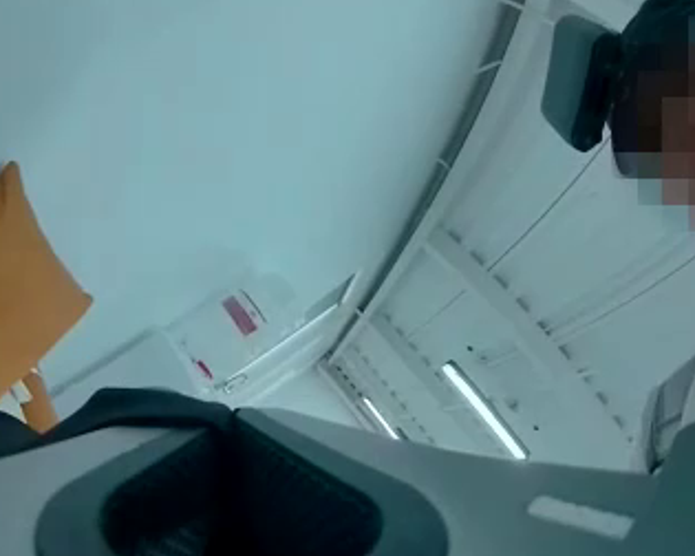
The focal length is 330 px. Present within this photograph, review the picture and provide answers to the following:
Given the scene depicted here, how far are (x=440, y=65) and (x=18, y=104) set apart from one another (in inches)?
60.68

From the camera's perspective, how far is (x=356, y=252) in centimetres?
250.7

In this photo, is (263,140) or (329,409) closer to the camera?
(263,140)

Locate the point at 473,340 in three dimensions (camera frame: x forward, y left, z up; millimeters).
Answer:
(3402, -1250, -615)

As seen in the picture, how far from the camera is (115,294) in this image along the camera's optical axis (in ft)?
2.825

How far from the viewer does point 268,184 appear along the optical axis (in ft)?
3.456

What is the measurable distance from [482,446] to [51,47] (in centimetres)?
522.6

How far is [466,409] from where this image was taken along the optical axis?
159.91 inches

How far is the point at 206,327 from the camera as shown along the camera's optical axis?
1214mm

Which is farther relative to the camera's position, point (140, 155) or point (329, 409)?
point (329, 409)

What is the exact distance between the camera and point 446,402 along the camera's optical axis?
4.314 meters

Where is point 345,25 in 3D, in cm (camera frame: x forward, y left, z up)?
(77.9, -3.7, 67.3)

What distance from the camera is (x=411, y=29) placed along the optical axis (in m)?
1.016

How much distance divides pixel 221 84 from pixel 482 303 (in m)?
2.638

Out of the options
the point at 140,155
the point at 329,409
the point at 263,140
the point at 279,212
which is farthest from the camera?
the point at 329,409

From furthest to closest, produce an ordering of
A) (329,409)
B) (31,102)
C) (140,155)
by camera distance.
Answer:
(329,409)
(140,155)
(31,102)

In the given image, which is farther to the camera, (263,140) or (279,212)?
(279,212)

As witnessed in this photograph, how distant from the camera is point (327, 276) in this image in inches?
96.86

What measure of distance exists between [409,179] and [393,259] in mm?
1356

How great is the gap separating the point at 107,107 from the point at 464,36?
4.955ft

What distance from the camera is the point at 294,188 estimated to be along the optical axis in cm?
120.1

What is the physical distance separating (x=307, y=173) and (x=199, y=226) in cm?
46.2

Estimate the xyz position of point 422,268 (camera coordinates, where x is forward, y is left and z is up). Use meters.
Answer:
(3.347, -0.725, 0.091)
